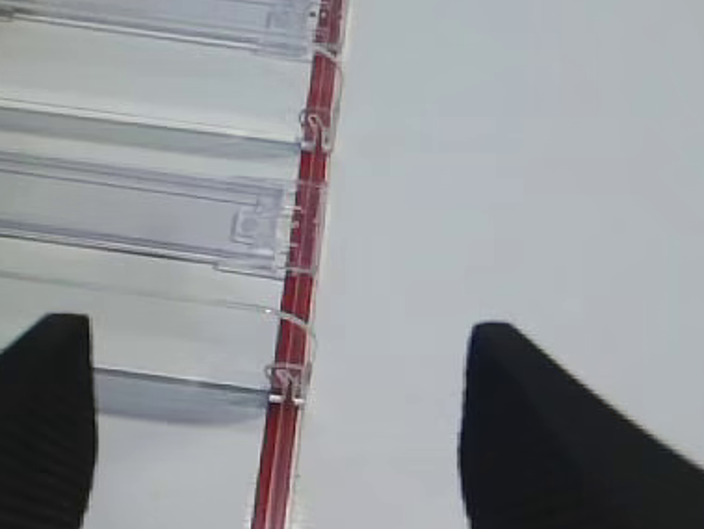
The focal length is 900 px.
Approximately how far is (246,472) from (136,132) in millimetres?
140

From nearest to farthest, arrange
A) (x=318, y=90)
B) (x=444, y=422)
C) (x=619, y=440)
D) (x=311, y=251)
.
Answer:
(x=619, y=440)
(x=444, y=422)
(x=311, y=251)
(x=318, y=90)

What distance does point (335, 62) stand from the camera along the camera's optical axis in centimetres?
37.9

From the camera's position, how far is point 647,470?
8.5 cm

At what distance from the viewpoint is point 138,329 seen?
1.001ft

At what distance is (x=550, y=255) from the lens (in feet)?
1.124

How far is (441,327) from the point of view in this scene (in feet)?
1.053

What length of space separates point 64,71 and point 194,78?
0.174ft

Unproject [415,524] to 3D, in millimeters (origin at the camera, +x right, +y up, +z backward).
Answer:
(19, -78, -285)

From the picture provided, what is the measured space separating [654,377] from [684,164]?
99mm

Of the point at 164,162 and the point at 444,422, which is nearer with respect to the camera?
the point at 444,422

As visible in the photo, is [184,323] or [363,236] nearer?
[184,323]

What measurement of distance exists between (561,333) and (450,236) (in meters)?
0.052

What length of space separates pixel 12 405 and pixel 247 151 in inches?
10.45

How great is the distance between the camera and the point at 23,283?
1.011ft

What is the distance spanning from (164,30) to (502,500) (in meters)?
0.313

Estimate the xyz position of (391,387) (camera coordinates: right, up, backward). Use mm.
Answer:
(13, -40, -307)

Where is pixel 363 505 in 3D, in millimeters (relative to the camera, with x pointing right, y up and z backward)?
(3, -73, -286)

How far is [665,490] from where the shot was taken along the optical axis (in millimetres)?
82

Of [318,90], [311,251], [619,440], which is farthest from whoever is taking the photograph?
[318,90]

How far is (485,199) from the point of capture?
352 mm

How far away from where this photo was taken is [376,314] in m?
0.320

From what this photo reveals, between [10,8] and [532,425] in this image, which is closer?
[532,425]
